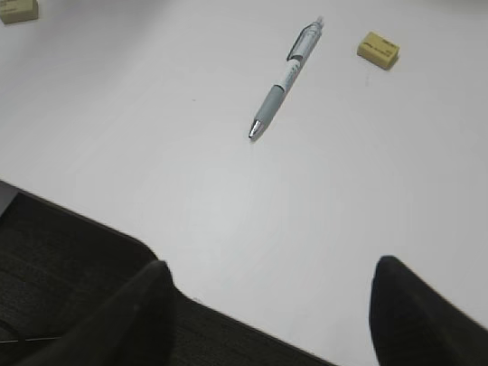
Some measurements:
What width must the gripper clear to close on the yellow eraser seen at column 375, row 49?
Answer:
23 millimetres
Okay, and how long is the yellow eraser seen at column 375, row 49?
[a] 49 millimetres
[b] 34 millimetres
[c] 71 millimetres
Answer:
b
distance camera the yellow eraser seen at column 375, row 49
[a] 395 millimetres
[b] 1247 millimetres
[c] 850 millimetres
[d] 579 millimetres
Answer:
a
